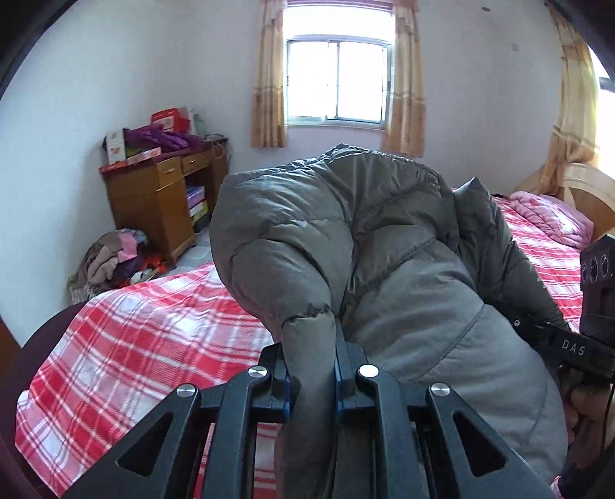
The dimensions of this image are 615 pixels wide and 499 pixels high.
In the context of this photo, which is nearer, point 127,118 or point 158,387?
point 158,387

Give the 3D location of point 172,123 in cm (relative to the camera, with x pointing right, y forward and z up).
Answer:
(-115.0, 153.4, 121.0)

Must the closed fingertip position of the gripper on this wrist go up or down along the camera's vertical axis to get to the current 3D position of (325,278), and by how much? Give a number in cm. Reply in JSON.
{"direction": "up", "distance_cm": 2.9}

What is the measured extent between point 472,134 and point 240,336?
2.516 metres

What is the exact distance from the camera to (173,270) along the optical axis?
145.0 centimetres

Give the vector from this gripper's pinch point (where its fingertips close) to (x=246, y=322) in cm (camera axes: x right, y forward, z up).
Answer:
(-9.4, 23.1, -5.3)

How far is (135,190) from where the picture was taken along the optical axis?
1230 millimetres

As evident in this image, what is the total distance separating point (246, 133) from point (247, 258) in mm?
2309

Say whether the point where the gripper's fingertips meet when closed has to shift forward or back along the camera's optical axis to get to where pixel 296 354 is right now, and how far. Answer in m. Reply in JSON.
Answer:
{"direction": "back", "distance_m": 0.042}

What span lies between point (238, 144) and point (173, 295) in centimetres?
208.4

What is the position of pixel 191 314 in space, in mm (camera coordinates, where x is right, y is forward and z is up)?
(-194, 365, -81)

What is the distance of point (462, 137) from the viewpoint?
167.0cm

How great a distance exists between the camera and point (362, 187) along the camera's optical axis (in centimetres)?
15.6

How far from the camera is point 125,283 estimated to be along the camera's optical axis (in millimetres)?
1204

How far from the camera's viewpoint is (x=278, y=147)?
196.3 cm

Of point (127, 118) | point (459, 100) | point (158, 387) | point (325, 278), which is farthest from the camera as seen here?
point (459, 100)

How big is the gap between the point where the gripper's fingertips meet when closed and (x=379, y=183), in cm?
11.1

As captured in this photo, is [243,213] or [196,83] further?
[196,83]

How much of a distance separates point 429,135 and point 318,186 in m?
2.248

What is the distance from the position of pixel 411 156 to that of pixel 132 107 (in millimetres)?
2473

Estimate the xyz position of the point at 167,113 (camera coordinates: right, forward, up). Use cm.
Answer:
(-120.3, 149.4, 131.6)

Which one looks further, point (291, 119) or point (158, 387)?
point (291, 119)

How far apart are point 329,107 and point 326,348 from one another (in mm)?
2298

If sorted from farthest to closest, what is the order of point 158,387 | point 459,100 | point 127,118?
1. point 459,100
2. point 127,118
3. point 158,387

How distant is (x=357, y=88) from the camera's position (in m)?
1.711

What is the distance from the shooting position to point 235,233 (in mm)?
131

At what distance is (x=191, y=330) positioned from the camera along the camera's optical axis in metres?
0.332
